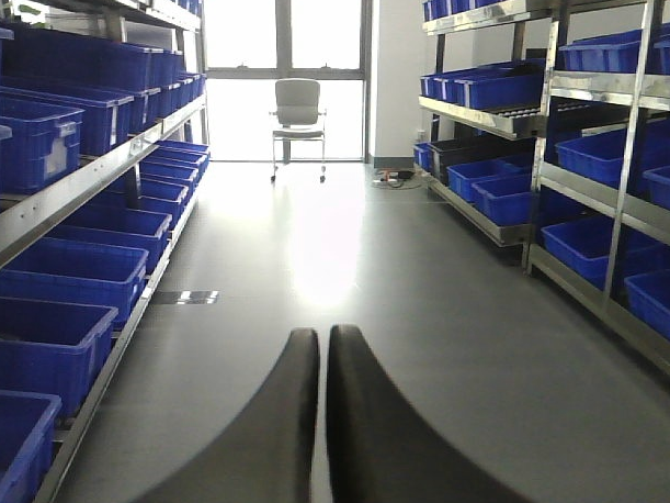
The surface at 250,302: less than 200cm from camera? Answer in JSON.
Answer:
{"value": false}
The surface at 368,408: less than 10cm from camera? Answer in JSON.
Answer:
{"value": true}
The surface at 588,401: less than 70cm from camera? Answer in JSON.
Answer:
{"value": false}
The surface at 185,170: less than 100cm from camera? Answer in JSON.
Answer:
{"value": false}
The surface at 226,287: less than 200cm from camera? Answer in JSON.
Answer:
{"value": false}
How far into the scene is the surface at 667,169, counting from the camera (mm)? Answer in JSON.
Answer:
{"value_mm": 1753}
